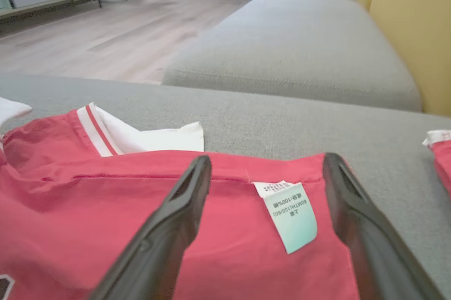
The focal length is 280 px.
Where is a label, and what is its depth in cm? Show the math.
Position in the image: (290, 216)
Endpoints: (271, 218), (308, 200)
Span in pixels = sqrt((308 - 271)^2 + (218 - 200)^2) = 41 px
Real span: about 2.5 cm
Depth = focal length * real span / span in pixels = 280 * 2.5 / 41 = 17.1 cm
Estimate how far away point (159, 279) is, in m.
0.07
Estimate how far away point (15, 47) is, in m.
1.65
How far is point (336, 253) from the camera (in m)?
0.16
